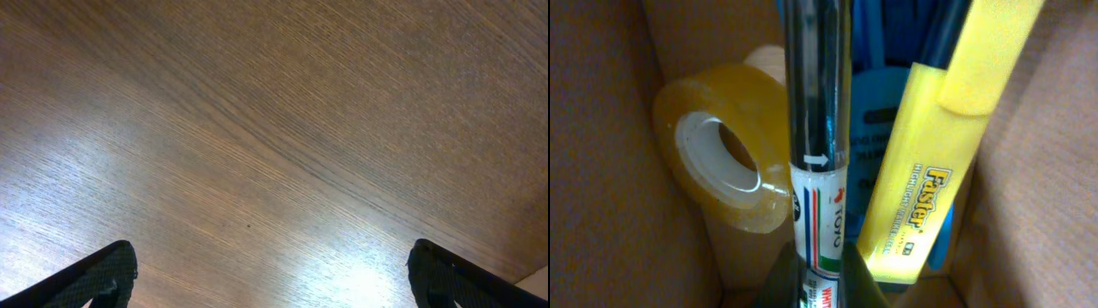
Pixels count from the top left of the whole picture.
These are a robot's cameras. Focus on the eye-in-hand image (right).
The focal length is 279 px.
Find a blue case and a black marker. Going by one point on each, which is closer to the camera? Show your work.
Blue case: pixel (880, 111), depth ≈ 8.5 cm
Black marker: pixel (817, 129), depth ≈ 6.4 cm
Comparison: 6.4 < 8.5
Answer: black marker
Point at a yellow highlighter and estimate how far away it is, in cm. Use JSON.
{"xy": [936, 162], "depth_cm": 8.3}
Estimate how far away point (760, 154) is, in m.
0.084
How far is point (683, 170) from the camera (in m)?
0.103
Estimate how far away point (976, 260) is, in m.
0.134
